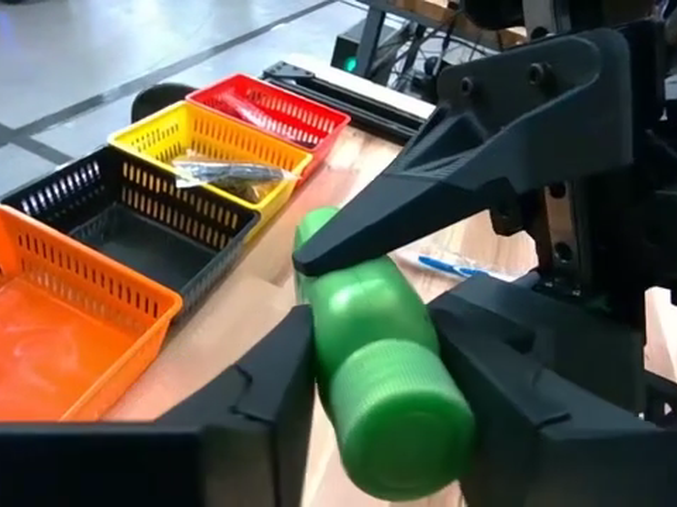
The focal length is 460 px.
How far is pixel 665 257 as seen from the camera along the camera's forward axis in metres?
0.121

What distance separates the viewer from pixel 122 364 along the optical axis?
0.246 m

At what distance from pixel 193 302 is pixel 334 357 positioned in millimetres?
271

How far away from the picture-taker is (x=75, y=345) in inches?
11.86

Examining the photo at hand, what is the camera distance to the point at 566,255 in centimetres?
14.0

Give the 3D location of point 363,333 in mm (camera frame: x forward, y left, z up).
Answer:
(86, -5, -15)

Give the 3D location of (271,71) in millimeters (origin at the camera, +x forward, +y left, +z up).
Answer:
(666, 98, 267)

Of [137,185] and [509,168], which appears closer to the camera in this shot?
[509,168]

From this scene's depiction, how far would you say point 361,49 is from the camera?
5.076 ft

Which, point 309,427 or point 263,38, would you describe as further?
point 263,38

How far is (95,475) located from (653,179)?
0.137m

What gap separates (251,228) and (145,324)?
105 mm

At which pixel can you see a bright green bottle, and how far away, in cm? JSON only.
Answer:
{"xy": [380, 373], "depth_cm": 7.6}

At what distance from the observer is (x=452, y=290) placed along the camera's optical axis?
15.3 cm

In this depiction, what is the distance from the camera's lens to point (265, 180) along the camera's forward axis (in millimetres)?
387

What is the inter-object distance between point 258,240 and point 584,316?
33.5cm

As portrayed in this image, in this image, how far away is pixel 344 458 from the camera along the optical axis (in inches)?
2.87
